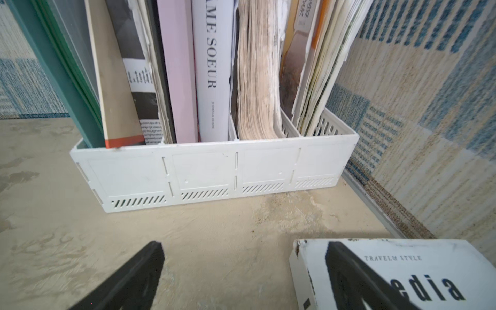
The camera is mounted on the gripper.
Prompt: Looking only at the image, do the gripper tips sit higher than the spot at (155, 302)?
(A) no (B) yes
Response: (B) yes

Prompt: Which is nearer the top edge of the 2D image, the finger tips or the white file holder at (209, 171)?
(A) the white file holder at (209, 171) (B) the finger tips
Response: (A) the white file holder at (209, 171)

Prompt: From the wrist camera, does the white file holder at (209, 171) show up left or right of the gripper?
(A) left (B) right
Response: (A) left

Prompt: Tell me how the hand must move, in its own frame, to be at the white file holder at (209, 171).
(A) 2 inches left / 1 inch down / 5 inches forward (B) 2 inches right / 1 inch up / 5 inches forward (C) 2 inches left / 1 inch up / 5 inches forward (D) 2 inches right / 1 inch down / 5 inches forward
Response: (A) 2 inches left / 1 inch down / 5 inches forward

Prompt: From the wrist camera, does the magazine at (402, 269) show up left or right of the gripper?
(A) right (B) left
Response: (A) right

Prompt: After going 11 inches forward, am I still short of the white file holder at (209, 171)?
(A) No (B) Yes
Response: (A) No

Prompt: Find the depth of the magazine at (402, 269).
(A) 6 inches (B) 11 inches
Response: (A) 6 inches

